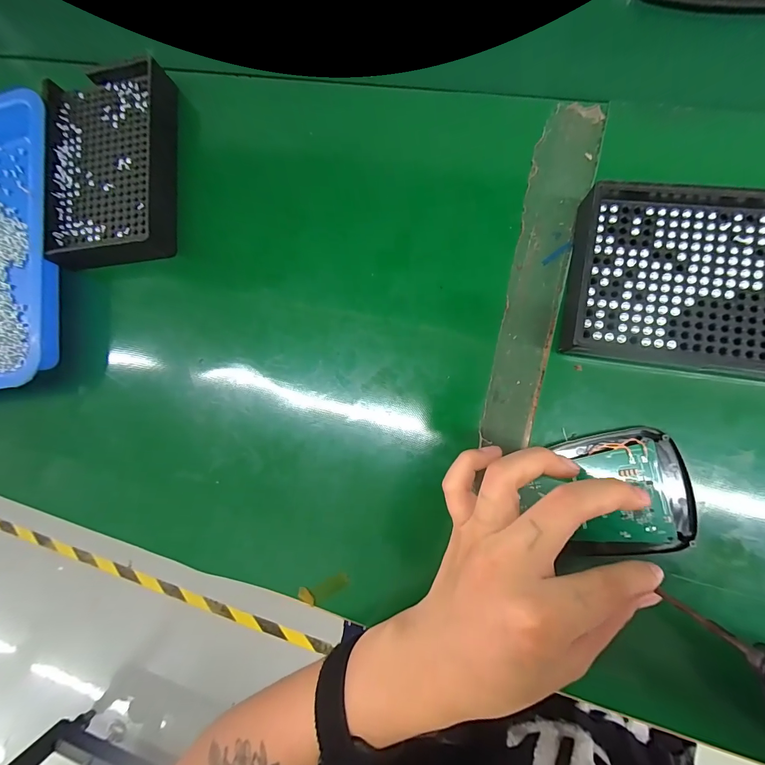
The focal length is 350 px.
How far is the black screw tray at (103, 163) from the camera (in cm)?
25.4
